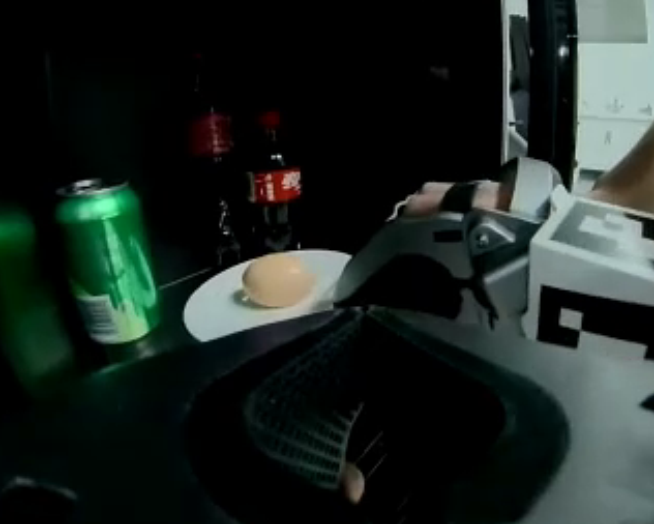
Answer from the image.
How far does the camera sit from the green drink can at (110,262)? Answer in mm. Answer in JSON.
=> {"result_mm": 201}
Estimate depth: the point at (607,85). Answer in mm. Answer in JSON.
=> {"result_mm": 2608}
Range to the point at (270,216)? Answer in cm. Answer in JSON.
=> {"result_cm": 34.1}
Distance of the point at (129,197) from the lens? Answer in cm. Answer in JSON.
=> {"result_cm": 20.7}
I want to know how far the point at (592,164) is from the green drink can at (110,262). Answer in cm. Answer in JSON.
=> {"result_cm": 461.4}
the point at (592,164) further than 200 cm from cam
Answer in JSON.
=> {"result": true}
